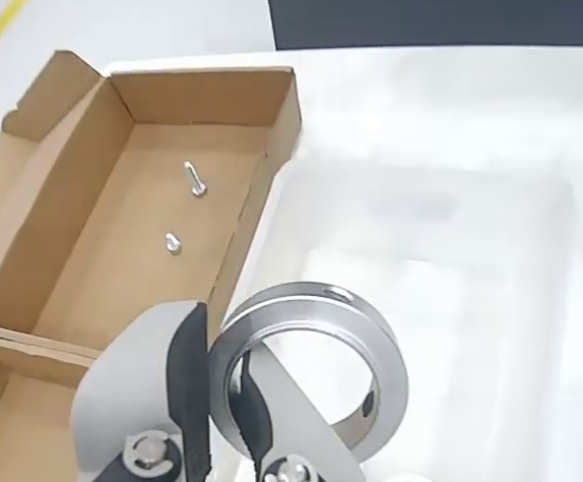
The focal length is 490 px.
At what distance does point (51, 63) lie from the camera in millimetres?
568

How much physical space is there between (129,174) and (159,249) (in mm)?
117

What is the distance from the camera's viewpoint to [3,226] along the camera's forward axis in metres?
0.531

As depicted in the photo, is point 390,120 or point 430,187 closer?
point 430,187

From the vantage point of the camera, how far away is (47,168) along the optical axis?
19.13 inches

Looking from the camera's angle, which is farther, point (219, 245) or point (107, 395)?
point (219, 245)

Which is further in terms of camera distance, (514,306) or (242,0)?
(242,0)

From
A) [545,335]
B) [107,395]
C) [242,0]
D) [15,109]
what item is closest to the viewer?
[107,395]

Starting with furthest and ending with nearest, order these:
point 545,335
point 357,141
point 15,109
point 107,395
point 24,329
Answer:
point 15,109
point 357,141
point 24,329
point 545,335
point 107,395

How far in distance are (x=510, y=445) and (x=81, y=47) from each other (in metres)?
2.185

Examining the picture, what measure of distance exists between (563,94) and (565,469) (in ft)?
1.177

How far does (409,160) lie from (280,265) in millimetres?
162

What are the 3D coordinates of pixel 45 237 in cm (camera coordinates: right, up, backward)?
(-24.4, 0.8, -46.7)

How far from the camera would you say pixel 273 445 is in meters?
0.092

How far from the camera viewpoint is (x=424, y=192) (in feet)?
1.569

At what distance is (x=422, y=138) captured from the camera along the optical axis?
0.517 metres

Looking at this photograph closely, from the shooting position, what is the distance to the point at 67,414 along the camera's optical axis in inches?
15.19

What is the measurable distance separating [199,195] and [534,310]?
321 millimetres

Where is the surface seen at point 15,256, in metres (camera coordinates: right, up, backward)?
(-0.259, -0.010, -0.435)

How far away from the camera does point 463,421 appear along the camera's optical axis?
35.0 centimetres

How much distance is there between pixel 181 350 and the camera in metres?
0.110

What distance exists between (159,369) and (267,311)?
3.6 centimetres

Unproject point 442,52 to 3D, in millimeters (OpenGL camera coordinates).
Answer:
(156, 194, -584)
